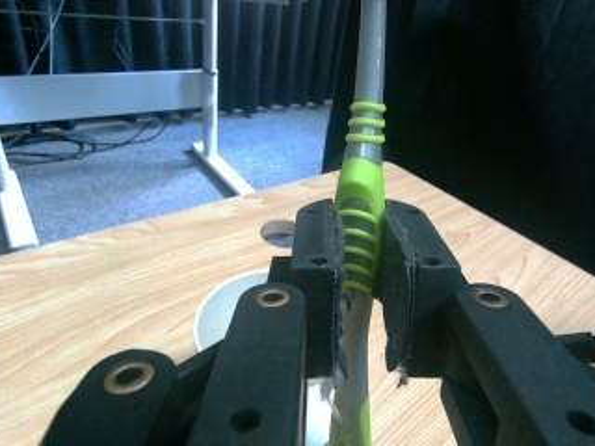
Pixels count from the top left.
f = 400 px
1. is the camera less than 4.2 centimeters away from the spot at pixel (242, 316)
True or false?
false
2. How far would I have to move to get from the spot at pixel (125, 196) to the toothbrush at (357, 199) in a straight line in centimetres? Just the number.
153
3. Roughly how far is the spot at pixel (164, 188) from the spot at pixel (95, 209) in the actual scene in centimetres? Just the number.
26
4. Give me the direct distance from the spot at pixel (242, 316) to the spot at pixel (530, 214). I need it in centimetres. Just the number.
133
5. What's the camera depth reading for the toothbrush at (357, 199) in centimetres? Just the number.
10
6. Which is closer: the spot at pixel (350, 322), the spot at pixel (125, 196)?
spot at pixel (350, 322)
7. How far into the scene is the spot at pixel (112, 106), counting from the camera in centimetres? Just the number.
147
